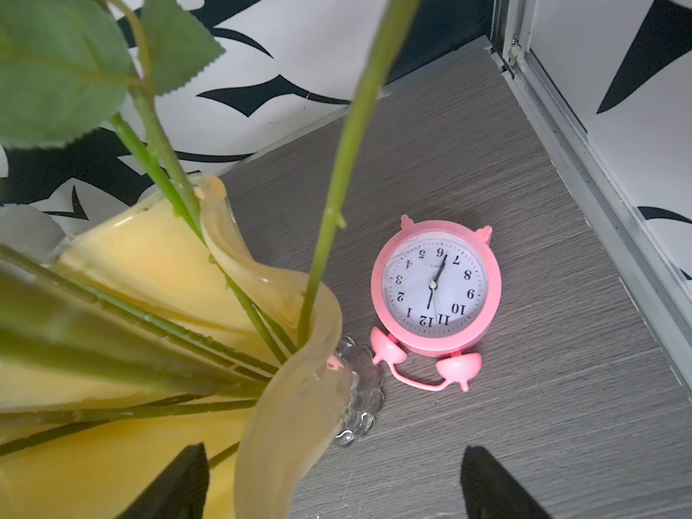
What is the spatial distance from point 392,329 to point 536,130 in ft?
0.82

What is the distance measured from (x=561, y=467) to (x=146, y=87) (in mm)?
325

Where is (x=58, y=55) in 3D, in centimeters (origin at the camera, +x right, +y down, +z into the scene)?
(-6.3, -4.2, 7.5)

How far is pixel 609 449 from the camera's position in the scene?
0.789ft

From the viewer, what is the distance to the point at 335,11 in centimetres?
34.6

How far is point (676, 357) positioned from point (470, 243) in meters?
0.17

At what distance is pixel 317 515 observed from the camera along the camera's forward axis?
11.21 inches

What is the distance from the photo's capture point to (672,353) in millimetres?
251

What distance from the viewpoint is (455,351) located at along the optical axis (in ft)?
0.90

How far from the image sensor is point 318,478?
0.29 meters

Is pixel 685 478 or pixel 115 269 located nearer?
pixel 115 269

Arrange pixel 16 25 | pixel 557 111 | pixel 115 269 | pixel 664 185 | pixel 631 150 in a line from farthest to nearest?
pixel 557 111, pixel 631 150, pixel 664 185, pixel 115 269, pixel 16 25

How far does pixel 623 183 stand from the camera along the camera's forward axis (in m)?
0.33

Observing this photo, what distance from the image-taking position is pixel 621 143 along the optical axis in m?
0.32

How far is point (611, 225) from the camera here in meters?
0.33

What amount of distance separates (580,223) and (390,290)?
176 millimetres

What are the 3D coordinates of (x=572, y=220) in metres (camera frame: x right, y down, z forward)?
(0.201, -0.032, 0.298)

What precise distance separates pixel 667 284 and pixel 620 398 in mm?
124

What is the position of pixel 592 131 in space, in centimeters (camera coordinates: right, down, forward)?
(25.6, -12.4, 35.2)

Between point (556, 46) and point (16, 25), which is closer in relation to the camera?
point (16, 25)

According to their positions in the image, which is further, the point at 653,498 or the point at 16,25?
the point at 653,498

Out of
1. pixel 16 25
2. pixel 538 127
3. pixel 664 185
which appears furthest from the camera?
pixel 538 127
